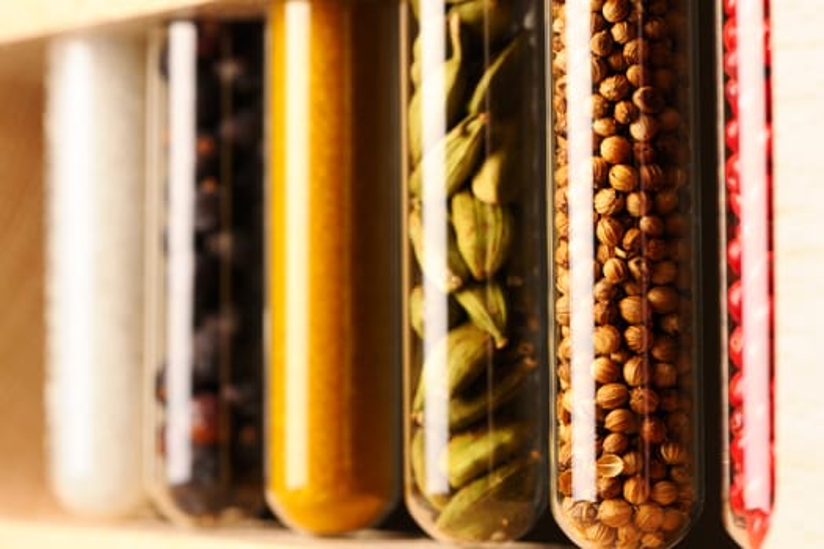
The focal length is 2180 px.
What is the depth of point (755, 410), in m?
0.304
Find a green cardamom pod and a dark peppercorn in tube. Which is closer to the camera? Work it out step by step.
Green cardamom pod: pixel (437, 94), depth ~ 32.9 cm
Dark peppercorn in tube: pixel (209, 272), depth ~ 36.6 cm
Depths: 32.9 < 36.6
Closer: green cardamom pod
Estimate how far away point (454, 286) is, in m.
0.326
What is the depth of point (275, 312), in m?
0.348
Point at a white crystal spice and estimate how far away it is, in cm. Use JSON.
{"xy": [93, 270], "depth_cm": 37.6}
